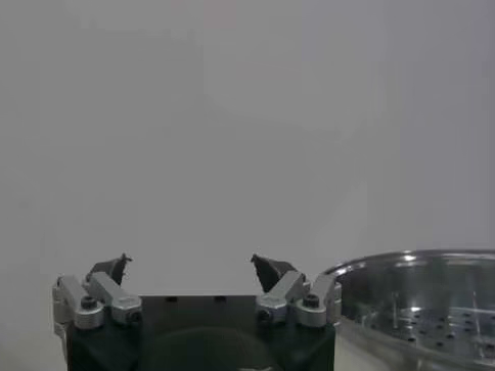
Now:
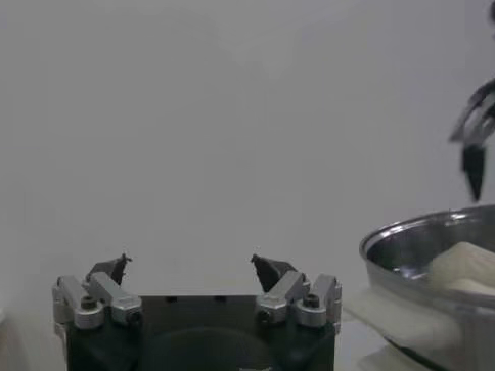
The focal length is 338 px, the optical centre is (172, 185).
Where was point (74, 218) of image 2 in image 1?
[41, 228]
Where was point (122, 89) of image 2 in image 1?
[101, 103]
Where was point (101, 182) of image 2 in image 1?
[73, 194]
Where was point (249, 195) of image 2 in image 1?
[219, 219]
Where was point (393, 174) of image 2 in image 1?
[360, 208]
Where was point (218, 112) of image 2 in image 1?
[194, 134]
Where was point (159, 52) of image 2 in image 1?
[140, 70]
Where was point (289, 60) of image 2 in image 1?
[267, 90]
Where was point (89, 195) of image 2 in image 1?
[59, 206]
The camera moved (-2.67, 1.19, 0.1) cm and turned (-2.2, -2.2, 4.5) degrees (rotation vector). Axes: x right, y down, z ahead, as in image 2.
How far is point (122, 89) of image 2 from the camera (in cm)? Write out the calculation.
Same point in image 1: (101, 103)
Lens distortion: small
Corrected for the turn = (101, 103) rotated by (2.2, 2.2, -4.5) degrees = (107, 95)
Parallax in x = 107 - 122 = -15 px
Pixels from centre = 107 - 172 = -65 px
Depth = (focal length * move right - pixels from centre * move ahead) / parallax = (338 * (-2.67) - (-65) * 0.1) / (-15) = (-902.46 - (-6.5)) / (-15) = -895.96 / (-15) = 59.7 cm
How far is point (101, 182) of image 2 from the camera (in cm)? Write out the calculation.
Same point in image 1: (73, 194)
Lens distortion: small
Corrected for the turn = (73, 194) rotated by (2.2, 2.2, -4.5) degrees = (87, 188)
Parallax in x = 87 - 101 = -14 px
Pixels from centre = 87 - 172 = -85 px
Depth = (focal length * move right - pixels from centre * move ahead) / parallax = (338 * (-2.67) - (-85) * 0.1) / (-14) = (-902.46 - (-8.5)) / (-14) = -893.96 / (-14) = 63.9 cm
